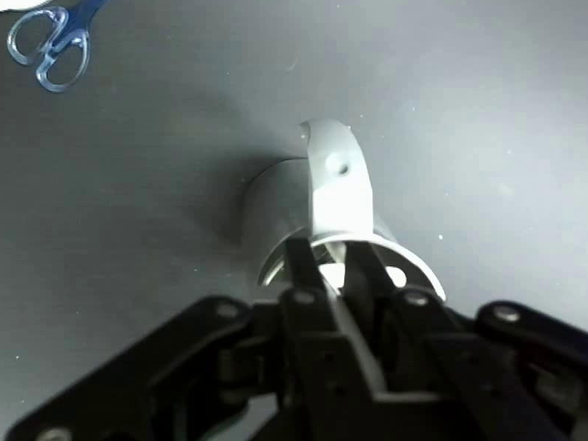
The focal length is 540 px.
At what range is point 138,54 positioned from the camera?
421 millimetres

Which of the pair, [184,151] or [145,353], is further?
[184,151]

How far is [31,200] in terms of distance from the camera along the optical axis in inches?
17.28

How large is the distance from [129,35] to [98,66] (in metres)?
0.035

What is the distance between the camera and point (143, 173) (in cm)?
44.2

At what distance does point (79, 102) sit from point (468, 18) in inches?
12.34

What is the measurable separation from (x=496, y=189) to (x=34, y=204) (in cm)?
38.7

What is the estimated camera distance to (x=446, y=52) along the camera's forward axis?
1.452 ft

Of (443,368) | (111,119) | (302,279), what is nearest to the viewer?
(443,368)

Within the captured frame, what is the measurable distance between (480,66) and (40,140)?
0.360 meters

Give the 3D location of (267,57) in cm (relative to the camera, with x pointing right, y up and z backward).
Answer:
(-2.2, 13.0, -43.1)

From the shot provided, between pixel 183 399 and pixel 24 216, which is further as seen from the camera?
pixel 24 216

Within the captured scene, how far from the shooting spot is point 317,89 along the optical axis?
44.0cm

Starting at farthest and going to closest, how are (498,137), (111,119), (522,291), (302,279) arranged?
(522,291) → (498,137) → (111,119) → (302,279)

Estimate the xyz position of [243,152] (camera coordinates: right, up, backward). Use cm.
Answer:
(-4.2, 5.6, -44.6)

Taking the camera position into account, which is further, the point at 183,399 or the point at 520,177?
the point at 520,177

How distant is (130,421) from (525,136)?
1.459 ft

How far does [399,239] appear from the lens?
47.5cm

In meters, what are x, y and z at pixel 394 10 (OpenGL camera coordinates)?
(0.077, 0.163, -0.432)

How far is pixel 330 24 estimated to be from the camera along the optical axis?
43.0 centimetres

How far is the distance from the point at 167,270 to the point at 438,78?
0.897 feet

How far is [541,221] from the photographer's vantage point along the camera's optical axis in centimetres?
48.2

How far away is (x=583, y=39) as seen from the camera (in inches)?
17.71
